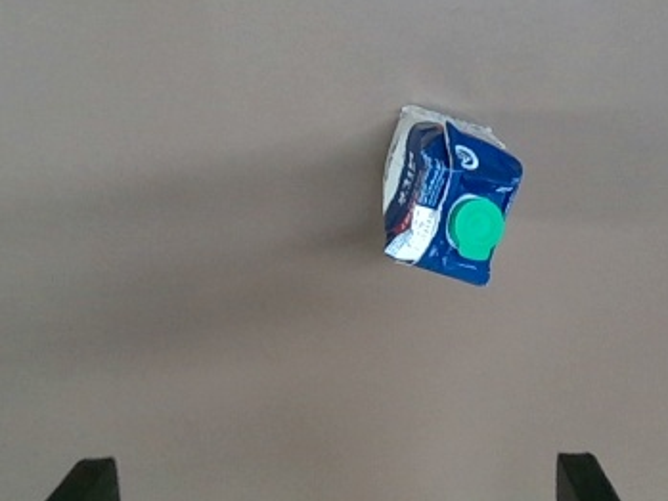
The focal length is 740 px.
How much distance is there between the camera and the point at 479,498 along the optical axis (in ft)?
2.277

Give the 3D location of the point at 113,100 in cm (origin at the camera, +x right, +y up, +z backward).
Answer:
(-17.8, 12.3, -60.8)

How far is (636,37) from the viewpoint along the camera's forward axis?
1.857 ft

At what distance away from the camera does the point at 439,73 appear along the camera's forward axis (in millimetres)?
585

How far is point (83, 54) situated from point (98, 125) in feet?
0.189

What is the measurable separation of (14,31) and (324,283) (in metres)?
0.324

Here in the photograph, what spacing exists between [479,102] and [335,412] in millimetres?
302

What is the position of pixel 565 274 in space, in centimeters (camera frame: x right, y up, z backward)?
(19.9, -2.0, -62.7)

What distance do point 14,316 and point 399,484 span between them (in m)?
0.374

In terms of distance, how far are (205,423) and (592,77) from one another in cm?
45.1

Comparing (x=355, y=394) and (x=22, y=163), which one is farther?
(x=355, y=394)

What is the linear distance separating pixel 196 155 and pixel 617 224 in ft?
1.173

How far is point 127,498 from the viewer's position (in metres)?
0.715

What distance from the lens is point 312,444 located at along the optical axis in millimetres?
688

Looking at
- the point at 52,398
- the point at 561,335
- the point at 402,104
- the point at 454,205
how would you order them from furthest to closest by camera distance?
1. the point at 52,398
2. the point at 561,335
3. the point at 402,104
4. the point at 454,205

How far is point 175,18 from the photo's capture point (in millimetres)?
586

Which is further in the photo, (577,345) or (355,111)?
(577,345)

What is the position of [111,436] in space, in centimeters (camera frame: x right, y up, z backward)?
(-19.9, -16.8, -69.7)

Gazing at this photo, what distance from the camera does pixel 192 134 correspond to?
0.613 meters

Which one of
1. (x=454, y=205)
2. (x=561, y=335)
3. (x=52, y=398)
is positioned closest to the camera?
(x=454, y=205)

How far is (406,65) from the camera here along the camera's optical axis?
23.04 inches

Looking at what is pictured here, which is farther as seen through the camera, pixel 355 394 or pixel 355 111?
pixel 355 394

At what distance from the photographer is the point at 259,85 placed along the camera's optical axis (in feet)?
1.961
